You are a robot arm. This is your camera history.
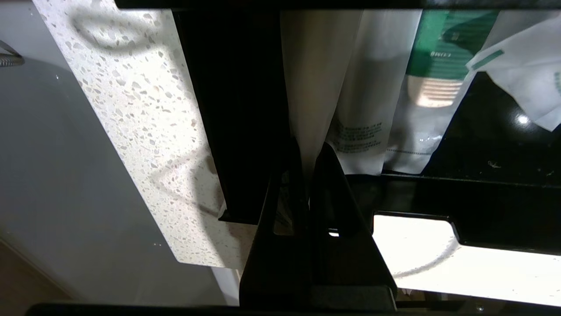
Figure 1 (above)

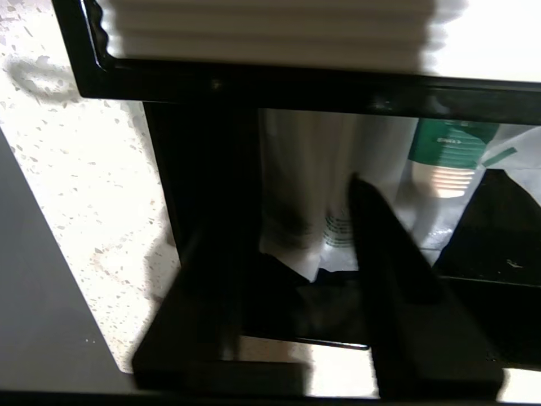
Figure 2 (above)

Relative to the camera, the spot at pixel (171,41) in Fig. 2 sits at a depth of 3.1 inches.
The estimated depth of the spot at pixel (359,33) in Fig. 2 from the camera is 2.9 inches.
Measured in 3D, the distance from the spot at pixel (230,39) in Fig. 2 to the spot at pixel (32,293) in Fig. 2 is 49.8 inches.
